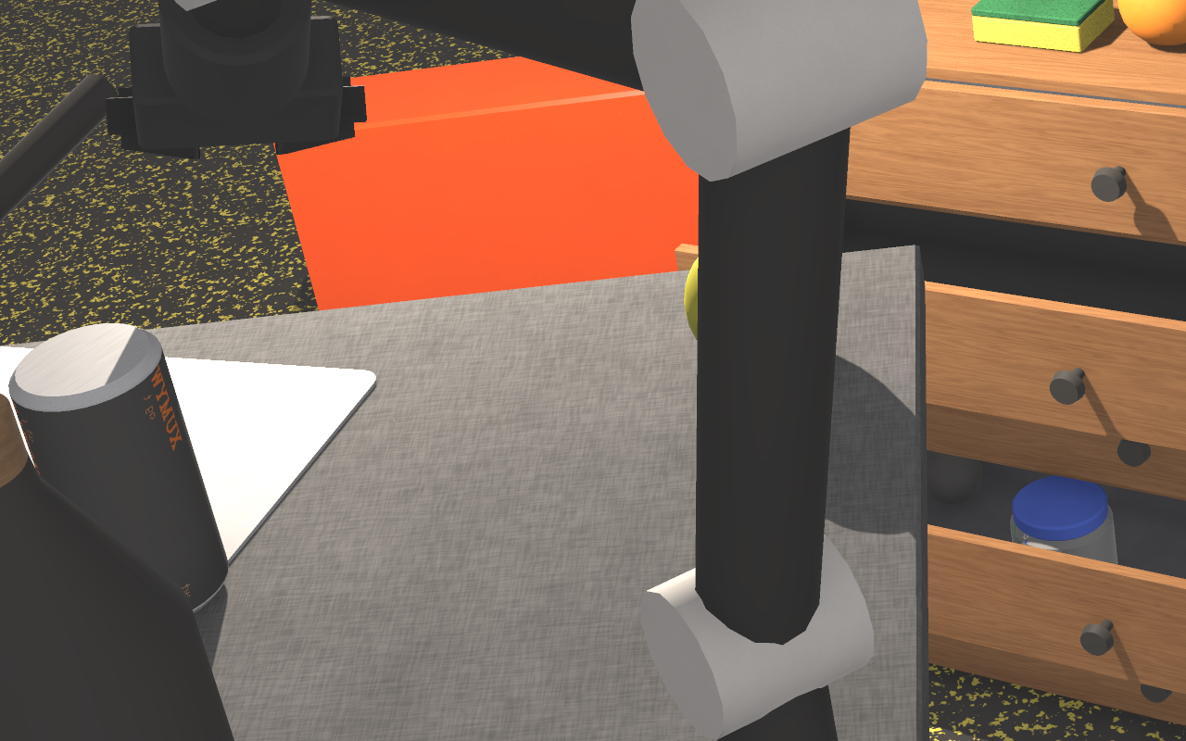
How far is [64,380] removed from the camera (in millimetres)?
1111

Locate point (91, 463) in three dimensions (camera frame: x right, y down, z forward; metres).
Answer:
(-0.209, 0.039, 1.112)

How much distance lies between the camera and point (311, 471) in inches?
49.27

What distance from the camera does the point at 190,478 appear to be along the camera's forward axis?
45.06 inches

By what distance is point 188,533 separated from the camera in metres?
1.147

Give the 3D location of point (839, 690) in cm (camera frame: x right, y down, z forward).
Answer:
(9.6, 12.5, 104.1)

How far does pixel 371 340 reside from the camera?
4.426 feet

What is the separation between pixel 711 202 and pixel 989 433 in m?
1.623

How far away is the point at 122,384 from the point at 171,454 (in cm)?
4.3

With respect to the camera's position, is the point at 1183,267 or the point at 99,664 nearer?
the point at 99,664

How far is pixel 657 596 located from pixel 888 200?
55.41 inches

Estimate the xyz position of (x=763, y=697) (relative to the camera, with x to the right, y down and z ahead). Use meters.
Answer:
(0.054, 0.104, 0.850)

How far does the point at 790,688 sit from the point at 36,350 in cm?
42.8

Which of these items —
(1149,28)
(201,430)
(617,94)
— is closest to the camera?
(201,430)

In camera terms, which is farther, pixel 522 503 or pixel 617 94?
pixel 617 94

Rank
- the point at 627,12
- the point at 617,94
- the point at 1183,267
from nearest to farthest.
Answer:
the point at 627,12, the point at 1183,267, the point at 617,94

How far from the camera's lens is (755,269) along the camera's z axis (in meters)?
0.721

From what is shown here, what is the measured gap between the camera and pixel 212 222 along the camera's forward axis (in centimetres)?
360.4

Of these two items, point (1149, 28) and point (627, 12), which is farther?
point (1149, 28)

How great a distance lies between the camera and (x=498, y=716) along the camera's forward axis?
1067mm

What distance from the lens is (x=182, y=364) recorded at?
1.360m

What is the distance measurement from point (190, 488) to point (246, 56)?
200mm

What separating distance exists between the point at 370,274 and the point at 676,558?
168.4 cm
